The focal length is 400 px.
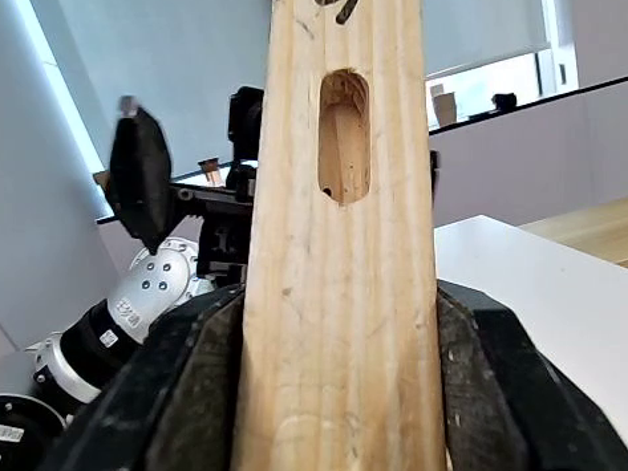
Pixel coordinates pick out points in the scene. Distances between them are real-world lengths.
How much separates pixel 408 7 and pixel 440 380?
89 mm

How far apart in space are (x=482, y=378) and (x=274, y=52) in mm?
86

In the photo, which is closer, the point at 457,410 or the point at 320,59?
the point at 457,410

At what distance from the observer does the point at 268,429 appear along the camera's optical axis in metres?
0.069

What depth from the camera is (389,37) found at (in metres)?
0.101

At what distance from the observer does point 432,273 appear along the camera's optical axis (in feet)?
0.268

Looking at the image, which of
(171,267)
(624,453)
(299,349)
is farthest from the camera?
(171,267)

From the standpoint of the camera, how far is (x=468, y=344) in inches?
2.54

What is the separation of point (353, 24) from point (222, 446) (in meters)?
0.097

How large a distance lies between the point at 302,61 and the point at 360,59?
0.045ft

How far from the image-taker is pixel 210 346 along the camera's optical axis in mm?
67

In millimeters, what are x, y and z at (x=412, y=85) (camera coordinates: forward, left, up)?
(98, -23, 35)

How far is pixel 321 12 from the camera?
0.340ft

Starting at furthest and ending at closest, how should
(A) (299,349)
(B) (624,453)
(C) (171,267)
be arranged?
1. (C) (171,267)
2. (A) (299,349)
3. (B) (624,453)

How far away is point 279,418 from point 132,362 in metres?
0.027

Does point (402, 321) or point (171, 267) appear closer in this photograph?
point (402, 321)

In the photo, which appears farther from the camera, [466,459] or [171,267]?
[171,267]

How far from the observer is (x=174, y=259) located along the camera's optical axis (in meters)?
0.280

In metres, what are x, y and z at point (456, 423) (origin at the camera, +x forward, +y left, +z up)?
(0.067, -0.025, -0.033)

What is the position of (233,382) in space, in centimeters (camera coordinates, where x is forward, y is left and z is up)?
(7.4, 1.5, -2.8)

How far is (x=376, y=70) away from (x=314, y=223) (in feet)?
0.132

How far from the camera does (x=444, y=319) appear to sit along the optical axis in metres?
0.075

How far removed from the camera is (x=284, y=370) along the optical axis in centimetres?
7.3
